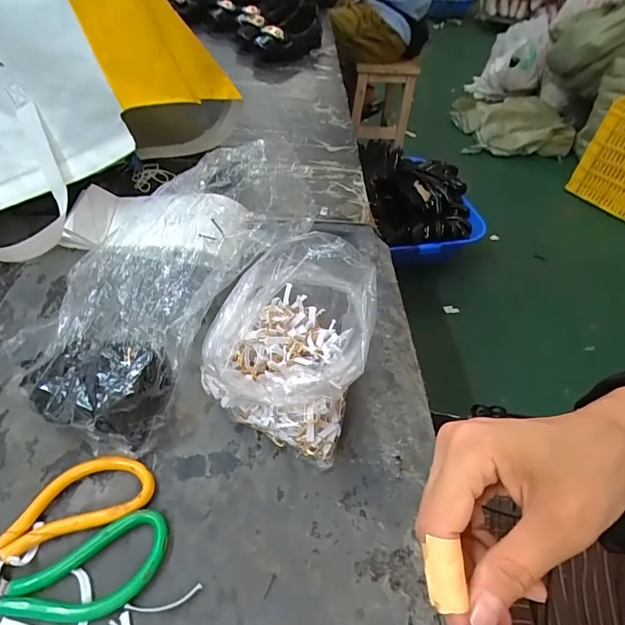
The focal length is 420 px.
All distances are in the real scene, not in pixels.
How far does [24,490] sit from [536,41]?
2794 mm

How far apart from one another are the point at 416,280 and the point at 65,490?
52.11 inches

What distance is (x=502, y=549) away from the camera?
18.1 cm

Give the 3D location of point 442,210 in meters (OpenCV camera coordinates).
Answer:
(0.447, -0.351, 1.460)

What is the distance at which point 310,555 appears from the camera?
0.31 metres

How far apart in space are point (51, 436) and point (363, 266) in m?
0.30

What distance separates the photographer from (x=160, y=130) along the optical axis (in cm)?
65.5

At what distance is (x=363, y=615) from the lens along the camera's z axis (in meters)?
0.28

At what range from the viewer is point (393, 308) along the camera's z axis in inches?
18.07

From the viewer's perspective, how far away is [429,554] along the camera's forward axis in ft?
0.58

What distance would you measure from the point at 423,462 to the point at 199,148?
1.764 ft

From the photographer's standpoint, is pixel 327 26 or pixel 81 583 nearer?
pixel 81 583

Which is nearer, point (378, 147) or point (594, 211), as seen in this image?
point (378, 147)

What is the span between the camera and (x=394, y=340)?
1.413 feet

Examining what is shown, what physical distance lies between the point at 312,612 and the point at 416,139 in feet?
7.68

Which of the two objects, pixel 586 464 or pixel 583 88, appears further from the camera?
pixel 583 88

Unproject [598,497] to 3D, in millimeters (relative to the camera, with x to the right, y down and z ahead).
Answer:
(120, 78, 179)

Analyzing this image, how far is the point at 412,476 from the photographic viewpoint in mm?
345

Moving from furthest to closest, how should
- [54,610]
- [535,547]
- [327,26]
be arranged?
[327,26] > [54,610] > [535,547]

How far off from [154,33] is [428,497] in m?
0.55

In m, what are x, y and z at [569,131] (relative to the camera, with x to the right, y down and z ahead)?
(1.270, -0.894, 2.098)

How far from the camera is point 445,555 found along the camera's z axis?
0.570ft

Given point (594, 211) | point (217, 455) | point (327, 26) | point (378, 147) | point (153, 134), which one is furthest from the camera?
point (594, 211)
